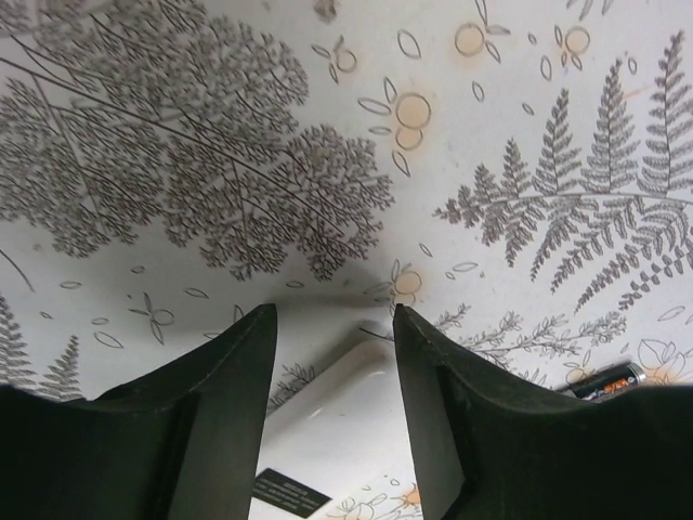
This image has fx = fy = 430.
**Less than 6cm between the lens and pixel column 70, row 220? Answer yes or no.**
No

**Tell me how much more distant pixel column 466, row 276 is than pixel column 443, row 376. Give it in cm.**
7.2cm

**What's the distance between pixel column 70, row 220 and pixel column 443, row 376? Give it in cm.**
11.2cm

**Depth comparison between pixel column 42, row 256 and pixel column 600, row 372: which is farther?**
Pixel column 600, row 372

